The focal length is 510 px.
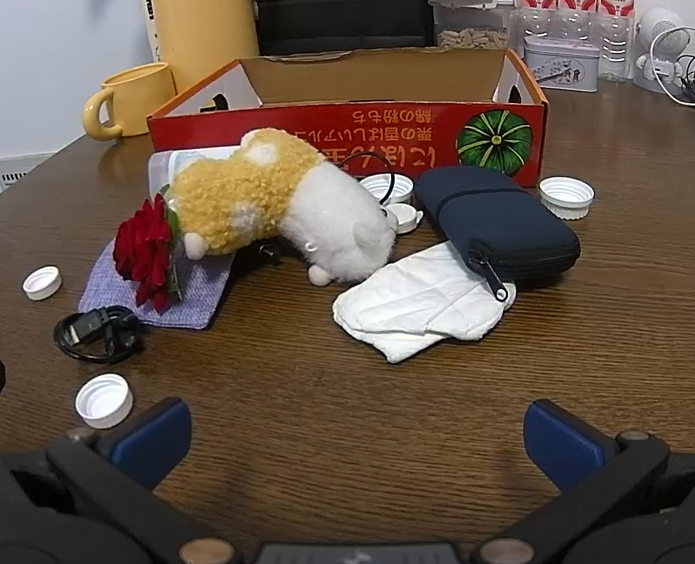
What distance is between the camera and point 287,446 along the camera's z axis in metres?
0.21

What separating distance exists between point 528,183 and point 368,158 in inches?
5.02

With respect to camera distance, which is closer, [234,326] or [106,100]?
[234,326]

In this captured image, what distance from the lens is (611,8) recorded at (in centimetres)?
59.4

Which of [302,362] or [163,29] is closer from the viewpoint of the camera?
[302,362]

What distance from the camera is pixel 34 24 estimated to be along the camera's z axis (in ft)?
2.98

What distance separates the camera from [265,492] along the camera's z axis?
194 mm

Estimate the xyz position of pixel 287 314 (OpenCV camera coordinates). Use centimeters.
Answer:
(-3.4, 1.8, 28.6)

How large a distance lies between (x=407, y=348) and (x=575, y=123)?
40.2 centimetres

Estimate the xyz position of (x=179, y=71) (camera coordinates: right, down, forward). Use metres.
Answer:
(-0.225, -0.280, 0.617)

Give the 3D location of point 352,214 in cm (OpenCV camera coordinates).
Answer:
(0.3, -3.7, 28.4)

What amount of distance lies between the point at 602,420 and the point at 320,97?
1.641 feet

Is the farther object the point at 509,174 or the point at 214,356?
the point at 509,174

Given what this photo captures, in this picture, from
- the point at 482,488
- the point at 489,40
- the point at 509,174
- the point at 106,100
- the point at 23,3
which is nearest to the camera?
the point at 482,488

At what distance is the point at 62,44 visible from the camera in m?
0.93

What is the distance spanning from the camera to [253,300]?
0.978 feet

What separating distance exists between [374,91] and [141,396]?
1.499 feet

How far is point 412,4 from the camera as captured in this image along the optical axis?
2.056 ft

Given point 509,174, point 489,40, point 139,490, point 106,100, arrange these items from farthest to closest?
point 489,40, point 106,100, point 509,174, point 139,490

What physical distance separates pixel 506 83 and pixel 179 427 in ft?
1.63

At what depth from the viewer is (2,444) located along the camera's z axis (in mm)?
217

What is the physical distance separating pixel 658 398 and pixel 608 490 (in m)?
0.18

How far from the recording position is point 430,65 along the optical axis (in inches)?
21.33
